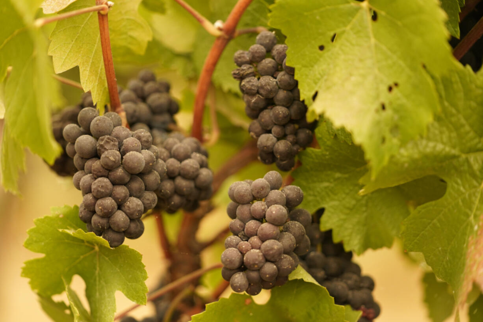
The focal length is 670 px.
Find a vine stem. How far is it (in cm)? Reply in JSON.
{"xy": [173, 287], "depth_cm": 50.0}
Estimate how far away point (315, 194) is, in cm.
45.2
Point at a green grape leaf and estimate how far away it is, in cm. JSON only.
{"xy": [343, 196], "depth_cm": 45.3}
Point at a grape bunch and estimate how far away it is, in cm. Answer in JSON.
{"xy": [272, 102], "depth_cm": 42.8}
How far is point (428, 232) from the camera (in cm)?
41.1
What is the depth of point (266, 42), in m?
0.431
